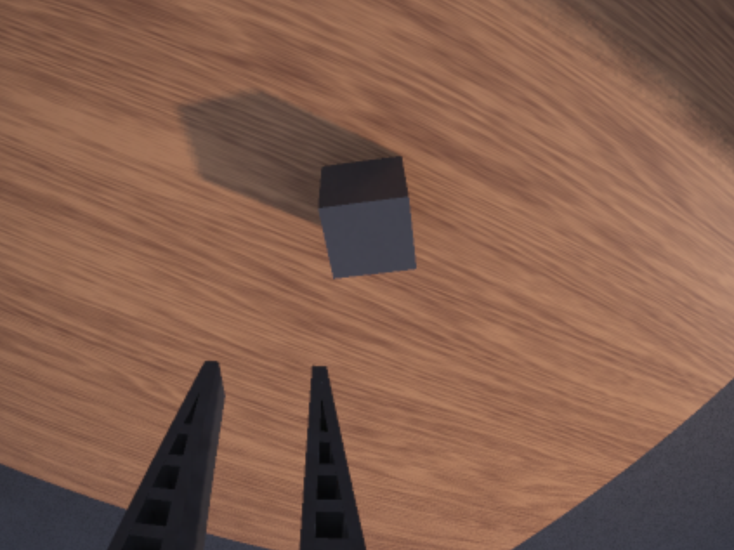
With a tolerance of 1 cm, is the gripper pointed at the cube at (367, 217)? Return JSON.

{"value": false}

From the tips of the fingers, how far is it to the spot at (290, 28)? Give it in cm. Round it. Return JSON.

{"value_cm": 14}

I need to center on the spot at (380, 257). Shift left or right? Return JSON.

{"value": "right"}

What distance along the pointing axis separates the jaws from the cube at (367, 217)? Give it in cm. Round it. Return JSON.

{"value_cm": 10}

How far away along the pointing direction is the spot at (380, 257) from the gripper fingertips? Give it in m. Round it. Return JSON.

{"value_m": 0.10}

